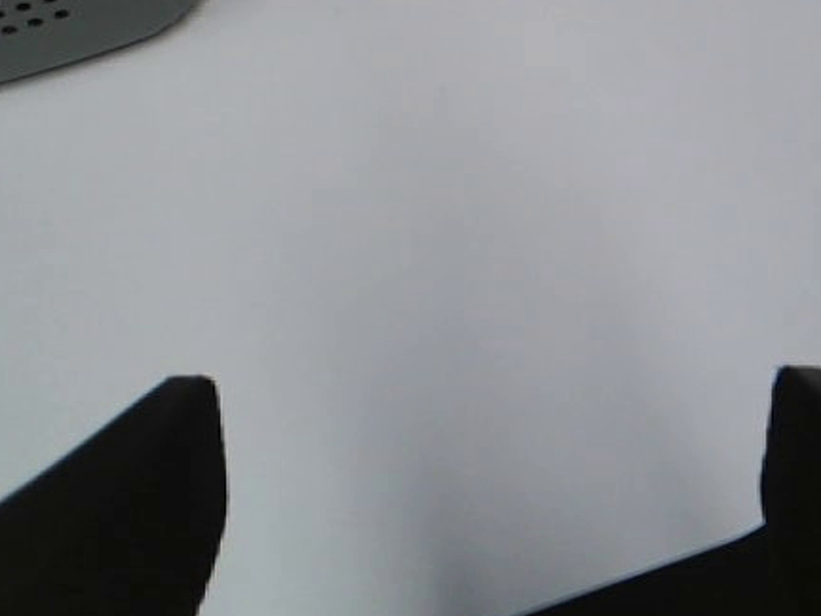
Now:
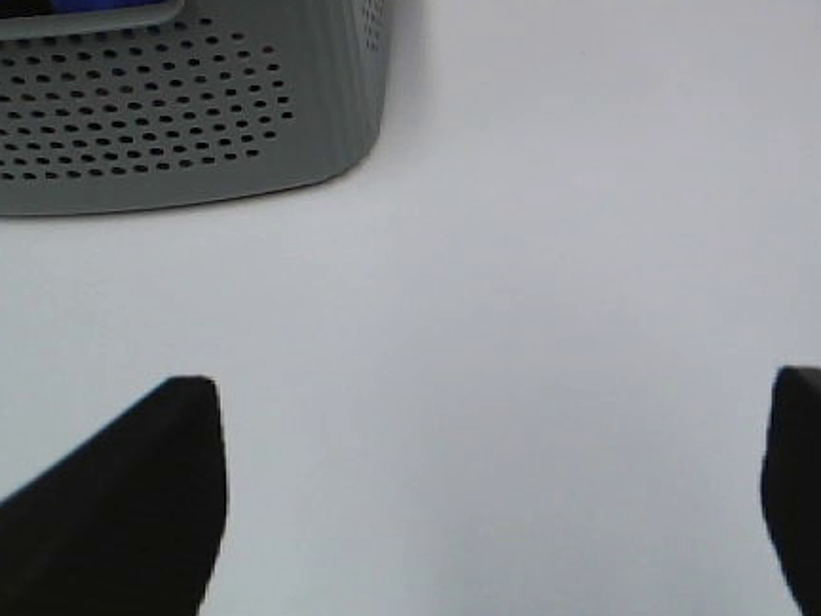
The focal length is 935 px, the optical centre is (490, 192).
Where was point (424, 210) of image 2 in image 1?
[282, 53]
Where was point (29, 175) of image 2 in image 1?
out of view
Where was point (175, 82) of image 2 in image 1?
out of view
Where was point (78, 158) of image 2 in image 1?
out of view
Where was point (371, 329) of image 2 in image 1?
[243, 200]
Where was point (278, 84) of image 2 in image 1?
out of view
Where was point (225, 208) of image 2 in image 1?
[47, 79]
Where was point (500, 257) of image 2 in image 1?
[376, 98]
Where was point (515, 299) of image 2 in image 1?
[399, 144]
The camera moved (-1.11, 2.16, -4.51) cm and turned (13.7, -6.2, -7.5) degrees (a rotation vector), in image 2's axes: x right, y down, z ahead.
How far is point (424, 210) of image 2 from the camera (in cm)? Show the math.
In image 1: (282, 53)
Lens distortion: small
Corrected for the turn = (282, 53) rotated by (-13.7, 6.2, 7.5) degrees = (393, 259)
Disparity in y = 259 - 210 = 49 px
Pixels from centre = 259 - 192 = 67 px
Depth = (focal length * move down - pixels from centre * move ahead) / disparity = (935 * 2.16 - 67 * (-4.51)) / 49 = (2019.6 - (-302.17)) / 49 = 2321.77 / 49 = 47.4 cm
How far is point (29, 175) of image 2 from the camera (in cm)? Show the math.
In image 1: out of view, so can't triangulate
Estimated depth ≈ 44.4 cm
